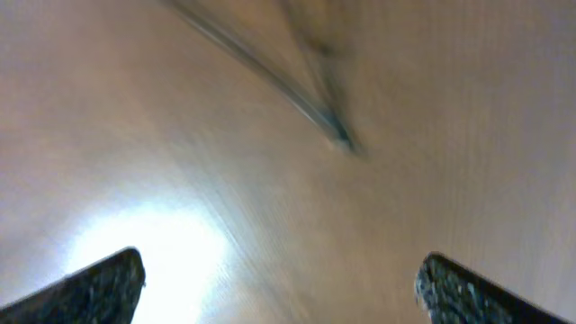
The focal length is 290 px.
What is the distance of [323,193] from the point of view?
206 mm

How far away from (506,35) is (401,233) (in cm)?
15.6

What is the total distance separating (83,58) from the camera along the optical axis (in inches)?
5.42

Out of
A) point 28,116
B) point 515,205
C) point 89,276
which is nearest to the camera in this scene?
point 89,276

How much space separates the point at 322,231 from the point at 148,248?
0.409ft

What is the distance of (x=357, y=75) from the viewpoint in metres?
0.168

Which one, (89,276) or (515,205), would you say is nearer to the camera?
(89,276)

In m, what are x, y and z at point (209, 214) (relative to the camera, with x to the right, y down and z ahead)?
(-0.053, 0.035, 0.195)

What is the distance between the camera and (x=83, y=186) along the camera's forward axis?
16.9 cm

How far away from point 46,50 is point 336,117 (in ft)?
0.491

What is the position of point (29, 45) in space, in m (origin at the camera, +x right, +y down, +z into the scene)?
(-0.118, -0.053, 0.131)

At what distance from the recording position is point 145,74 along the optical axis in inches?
5.75

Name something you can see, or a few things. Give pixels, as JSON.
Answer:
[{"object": "blurred cord", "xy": [297, 94]}]

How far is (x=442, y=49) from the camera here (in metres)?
0.170

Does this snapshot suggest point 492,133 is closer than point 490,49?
No

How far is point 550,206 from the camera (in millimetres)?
264

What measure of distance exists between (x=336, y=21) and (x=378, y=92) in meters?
0.049

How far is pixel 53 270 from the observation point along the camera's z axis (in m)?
0.194
